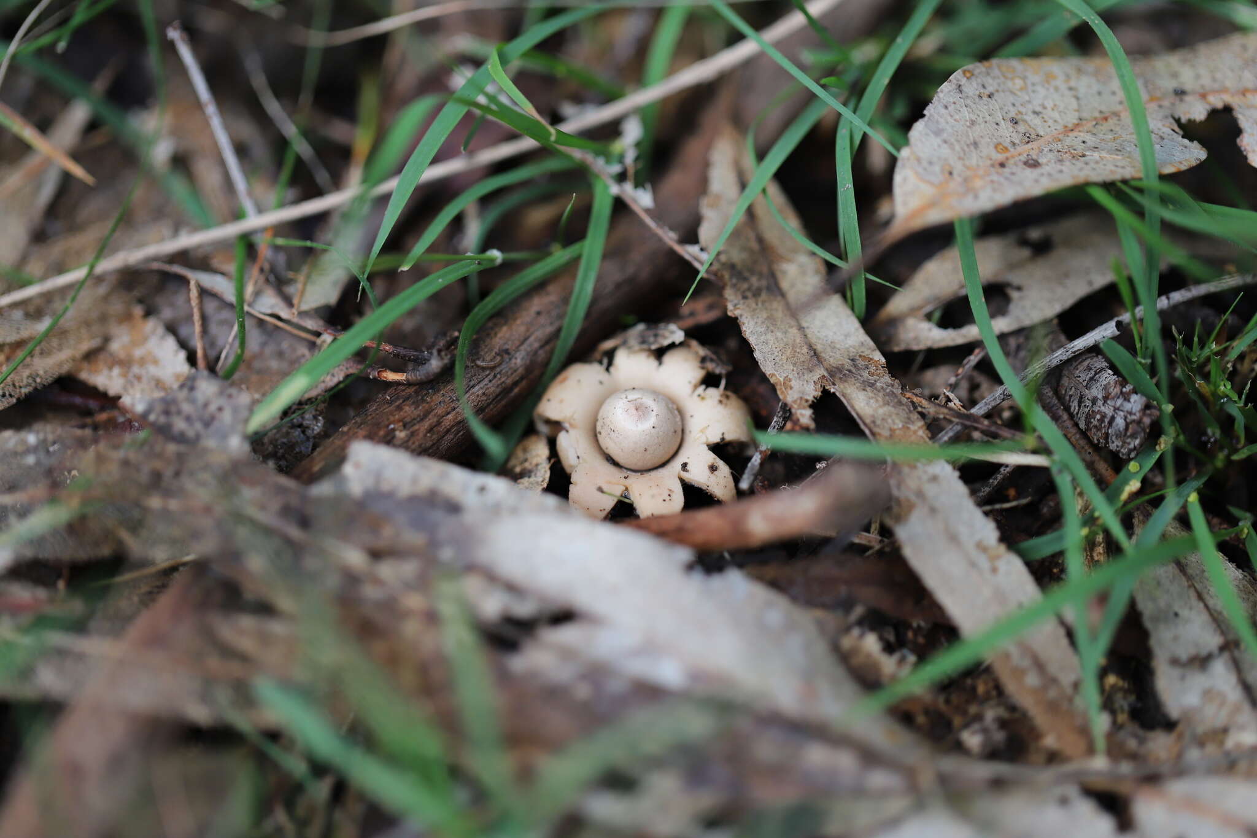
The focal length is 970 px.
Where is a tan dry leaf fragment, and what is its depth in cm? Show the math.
Location: (885, 416)
Opposite edges: (709, 165), (1086, 748)
Size in the image = sqrt((1086 - 709)^2 + (748 - 165)^2) = 694 px
Real size ≈ 9.2 cm
Distance from the camera = focal length * real size / size in the image = 970 * 9.2 / 694 = 12.9 cm
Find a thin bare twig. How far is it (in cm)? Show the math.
Location: (212, 116)
Opposite edges: (174, 23), (254, 217)
Size in the image = sqrt((254 - 174)^2 + (217 - 23)^2) = 210 px
Real size ≈ 3.6 cm
Distance from the camera = focal length * real size / size in the image = 970 * 3.6 / 210 = 16.6 cm
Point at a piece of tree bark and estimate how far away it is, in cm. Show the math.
Location: (542, 325)
Opposite edges: (301, 479), (730, 105)
Size in the image = sqrt((730 - 301)^2 + (479 - 105)^2) = 569 px
Real size ≈ 8.5 cm
Distance from the camera = focal length * real size / size in the image = 970 * 8.5 / 569 = 14.5 cm
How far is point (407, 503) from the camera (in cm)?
11.1
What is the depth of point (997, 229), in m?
0.16
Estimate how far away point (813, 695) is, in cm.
10.0
